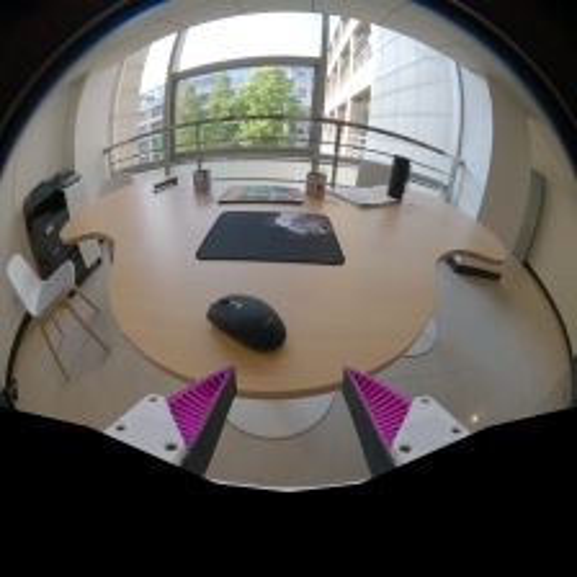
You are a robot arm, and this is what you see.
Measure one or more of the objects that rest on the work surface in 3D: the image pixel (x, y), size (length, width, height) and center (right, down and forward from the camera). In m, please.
1. black computer mouse: [251, 320]; [0.099, 0.052, 0.036]; [-0.052, 0.044, 0.276] m

